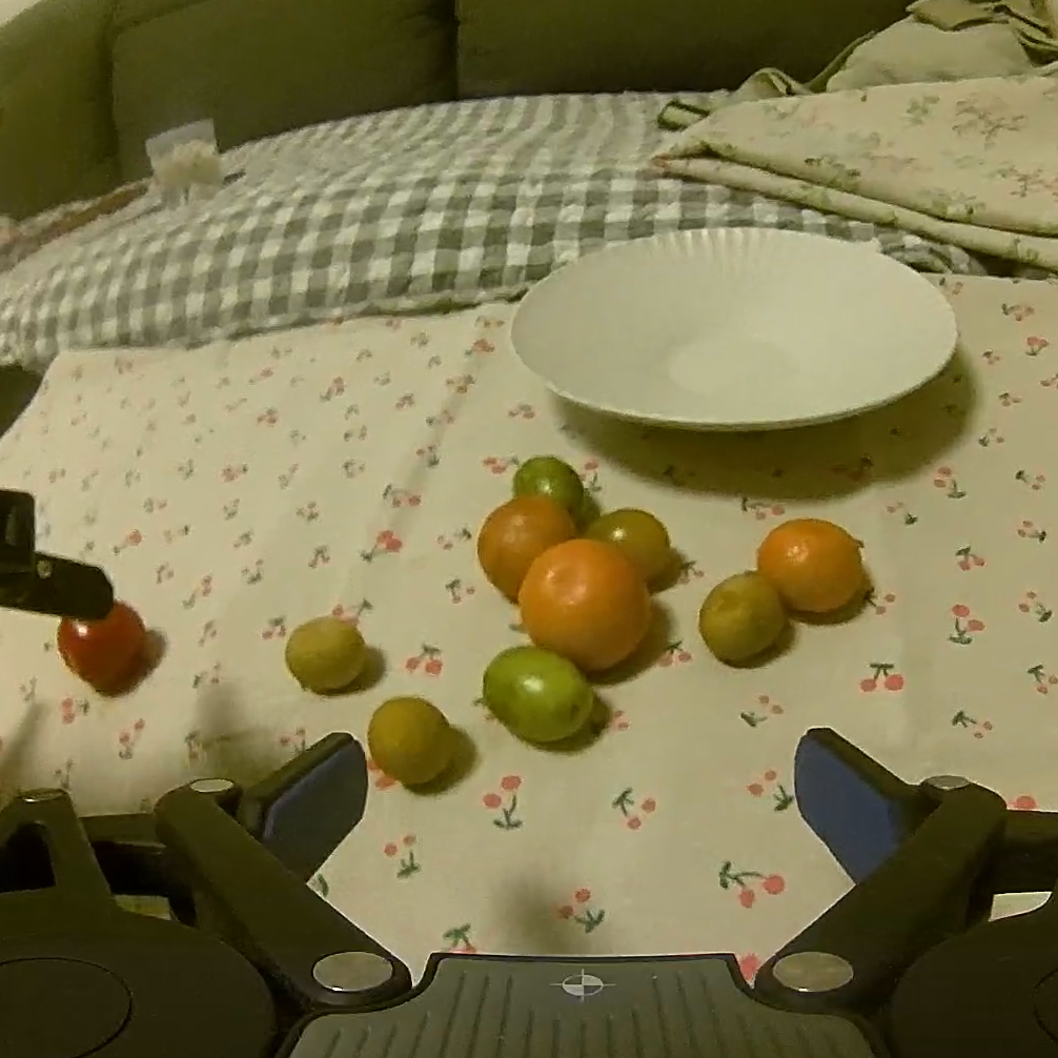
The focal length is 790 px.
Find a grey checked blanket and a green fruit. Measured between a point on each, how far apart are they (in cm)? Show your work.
Grey checked blanket: at (373, 216), depth ≈ 49.4 cm
Green fruit: at (536, 694), depth ≈ 22.8 cm
Difference in the image plane ≈ 30.6 cm
Depth difference = 49.4 − 22.8 = 26.6 cm
Distance = √(difference in the image plane² + depth difference²) = √(30.6² + 26.6²) = 40.5 cm
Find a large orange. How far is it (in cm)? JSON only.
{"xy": [584, 604], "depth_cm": 24.3}
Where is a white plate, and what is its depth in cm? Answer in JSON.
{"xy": [732, 332], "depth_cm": 40.9}
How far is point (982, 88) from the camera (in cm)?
47.8
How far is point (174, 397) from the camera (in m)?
0.466
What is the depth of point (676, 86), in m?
0.792
